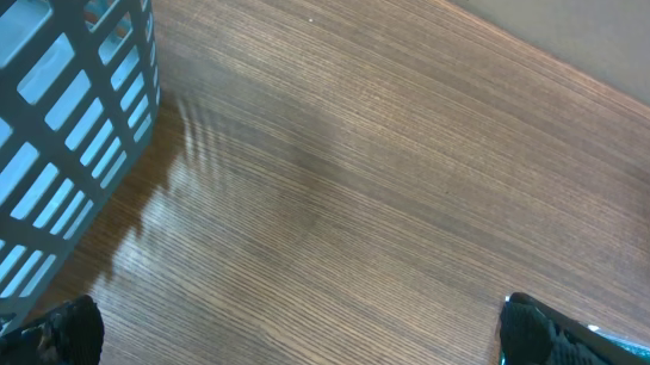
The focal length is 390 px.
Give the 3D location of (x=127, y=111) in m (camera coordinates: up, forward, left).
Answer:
(0.041, 0.217, 0.115)

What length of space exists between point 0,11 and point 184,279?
0.681 ft

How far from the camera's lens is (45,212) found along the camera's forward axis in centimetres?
17.9

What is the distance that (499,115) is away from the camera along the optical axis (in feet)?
1.25

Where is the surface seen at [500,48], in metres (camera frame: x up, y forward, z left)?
(0.140, 0.412, -0.183)

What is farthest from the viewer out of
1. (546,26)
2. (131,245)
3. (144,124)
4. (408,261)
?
(546,26)

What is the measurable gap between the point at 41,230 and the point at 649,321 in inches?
17.79

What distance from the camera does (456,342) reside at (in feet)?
0.98

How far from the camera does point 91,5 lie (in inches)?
6.22

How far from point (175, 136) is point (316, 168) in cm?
11.8

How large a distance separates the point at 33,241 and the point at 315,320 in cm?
18.4

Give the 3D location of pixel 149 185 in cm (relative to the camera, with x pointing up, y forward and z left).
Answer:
(-0.2, 29.2, 13.6)

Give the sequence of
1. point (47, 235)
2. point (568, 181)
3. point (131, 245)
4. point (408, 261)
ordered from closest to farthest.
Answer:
point (47, 235)
point (131, 245)
point (408, 261)
point (568, 181)

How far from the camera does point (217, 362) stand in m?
0.26

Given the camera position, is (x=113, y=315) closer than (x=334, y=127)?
Yes

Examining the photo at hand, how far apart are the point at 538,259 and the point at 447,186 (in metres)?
0.10

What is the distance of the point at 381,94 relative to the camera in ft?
1.19

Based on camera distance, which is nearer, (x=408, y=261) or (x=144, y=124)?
(x=144, y=124)

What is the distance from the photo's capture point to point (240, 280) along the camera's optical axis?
0.926 ft

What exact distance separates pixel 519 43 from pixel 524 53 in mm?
12

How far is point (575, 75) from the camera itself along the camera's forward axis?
16.49 inches

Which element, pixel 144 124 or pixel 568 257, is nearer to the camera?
pixel 144 124

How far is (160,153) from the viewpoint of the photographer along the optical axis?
0.992 feet
